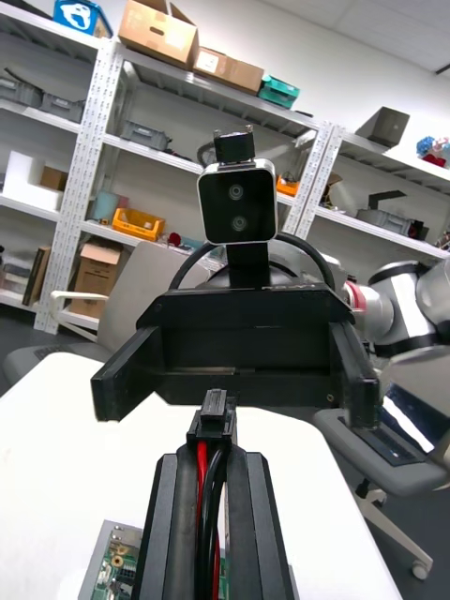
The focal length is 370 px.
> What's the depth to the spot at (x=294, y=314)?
19.8 centimetres
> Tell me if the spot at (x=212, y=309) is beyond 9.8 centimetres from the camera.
yes
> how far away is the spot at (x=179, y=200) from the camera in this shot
269.3 centimetres
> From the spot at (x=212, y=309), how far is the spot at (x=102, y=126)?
237.5 centimetres
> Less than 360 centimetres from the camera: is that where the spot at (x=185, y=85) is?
yes
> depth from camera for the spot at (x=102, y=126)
221.2 centimetres
